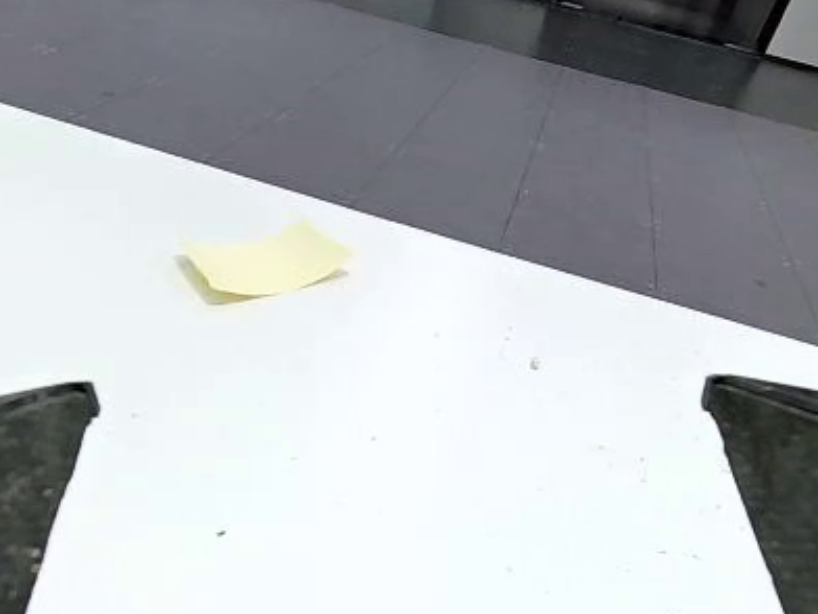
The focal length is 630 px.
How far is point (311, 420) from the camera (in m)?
0.278
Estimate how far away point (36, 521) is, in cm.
8.4
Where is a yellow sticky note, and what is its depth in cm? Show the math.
Position in the image: (266, 262)
Endpoints: (204, 277), (342, 247)
Span in the image = sqrt((342 - 204)^2 + (277 - 247)^2) = 141 px
Actual span ≈ 8.5 cm
Distance = focal length * actual span / span in the image = 630 * 8.5 / 141 = 38.0 cm
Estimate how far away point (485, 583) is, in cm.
23.0
